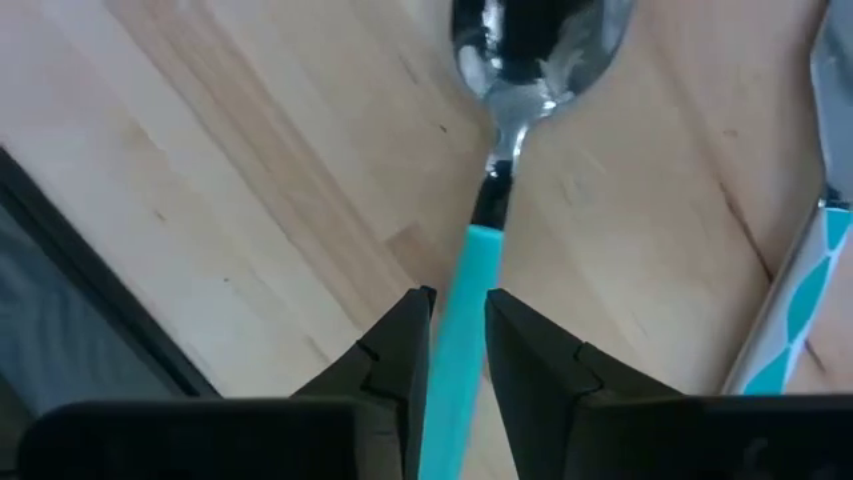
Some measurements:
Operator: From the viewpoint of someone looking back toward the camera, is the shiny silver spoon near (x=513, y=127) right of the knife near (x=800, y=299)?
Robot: Yes
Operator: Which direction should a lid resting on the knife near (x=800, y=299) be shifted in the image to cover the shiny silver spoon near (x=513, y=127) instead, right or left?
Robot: Left
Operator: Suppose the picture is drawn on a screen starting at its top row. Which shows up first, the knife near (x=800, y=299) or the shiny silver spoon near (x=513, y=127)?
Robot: The shiny silver spoon
